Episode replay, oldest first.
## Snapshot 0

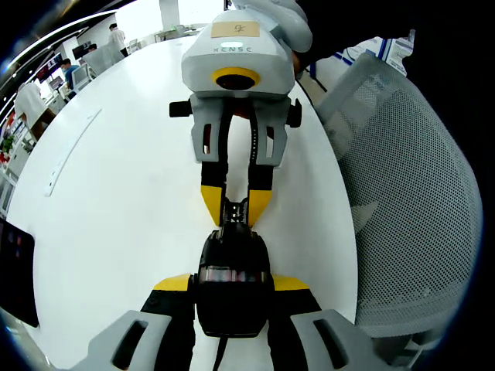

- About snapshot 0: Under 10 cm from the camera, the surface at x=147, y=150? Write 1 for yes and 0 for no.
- 0
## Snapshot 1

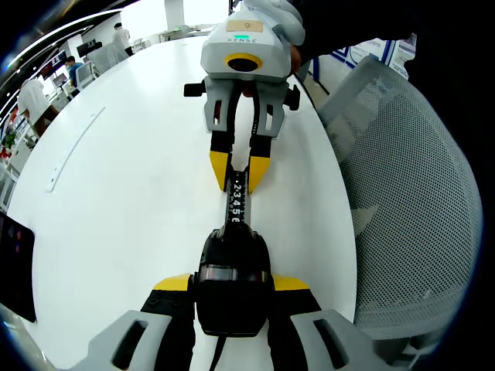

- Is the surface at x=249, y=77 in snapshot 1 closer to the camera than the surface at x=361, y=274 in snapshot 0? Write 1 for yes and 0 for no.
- 1
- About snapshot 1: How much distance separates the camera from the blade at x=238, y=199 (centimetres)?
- about 18.9 cm
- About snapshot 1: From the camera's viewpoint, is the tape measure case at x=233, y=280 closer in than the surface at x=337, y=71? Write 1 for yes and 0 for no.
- 1
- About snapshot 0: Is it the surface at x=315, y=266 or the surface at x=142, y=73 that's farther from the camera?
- the surface at x=142, y=73
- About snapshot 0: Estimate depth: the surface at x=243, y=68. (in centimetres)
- about 6.8 cm
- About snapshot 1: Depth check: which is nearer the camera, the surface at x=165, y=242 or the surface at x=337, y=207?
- the surface at x=165, y=242
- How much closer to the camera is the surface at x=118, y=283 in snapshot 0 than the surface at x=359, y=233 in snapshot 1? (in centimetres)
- 5.5 cm
